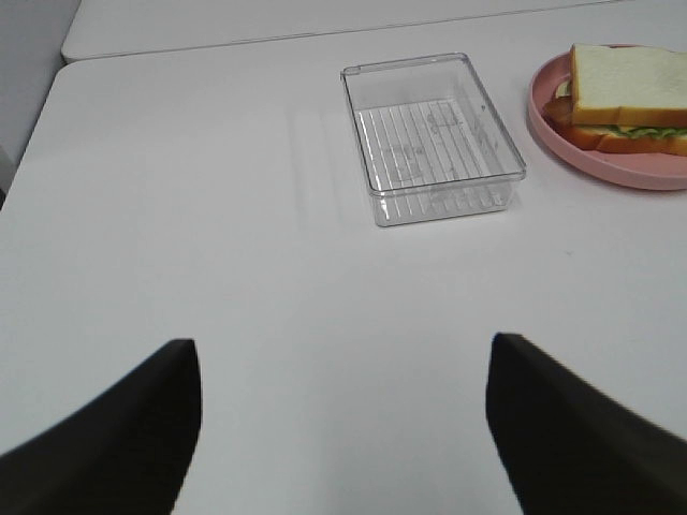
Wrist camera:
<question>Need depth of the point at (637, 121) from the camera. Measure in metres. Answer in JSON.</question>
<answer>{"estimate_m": 0.494}</answer>
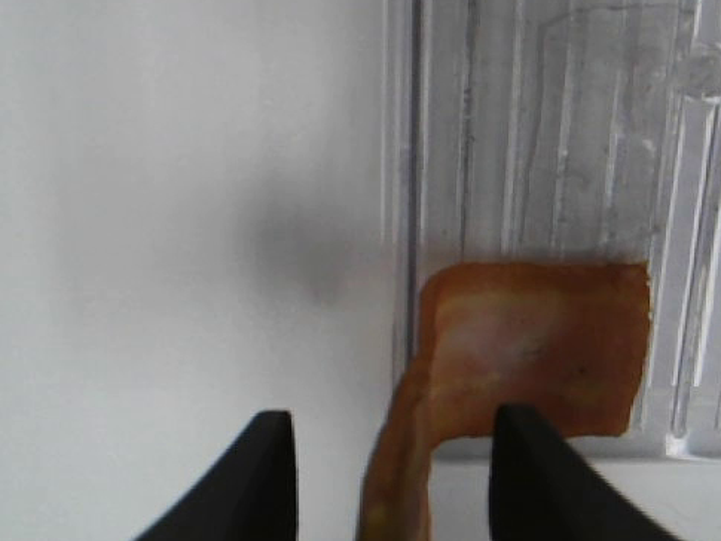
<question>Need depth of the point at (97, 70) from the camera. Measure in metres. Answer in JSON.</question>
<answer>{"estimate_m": 0.152}</answer>
